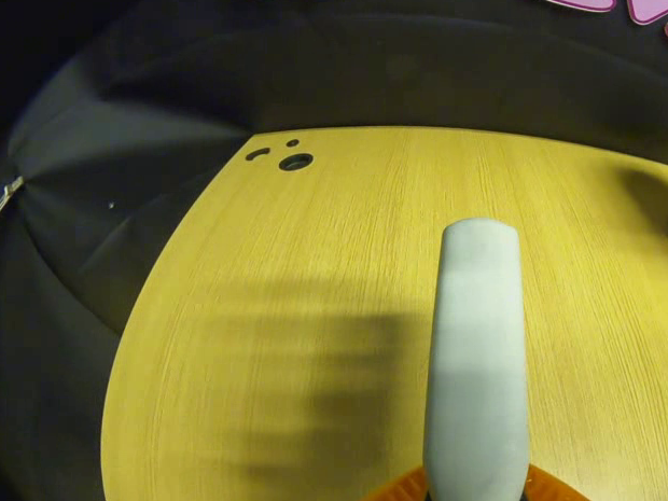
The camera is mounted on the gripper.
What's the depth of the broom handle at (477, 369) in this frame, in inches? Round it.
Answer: 4 inches
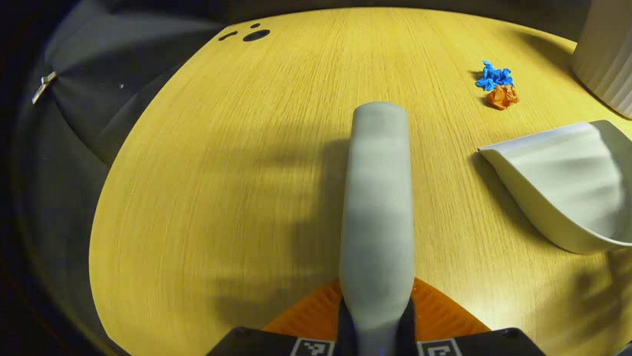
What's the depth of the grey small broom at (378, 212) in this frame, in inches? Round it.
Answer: 5 inches
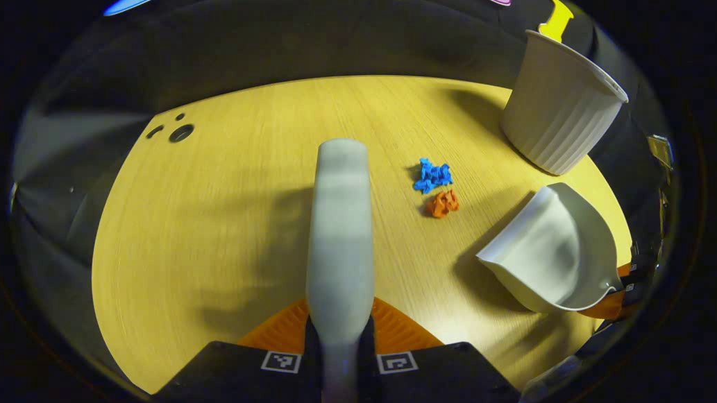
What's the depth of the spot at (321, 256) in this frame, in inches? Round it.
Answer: 4 inches
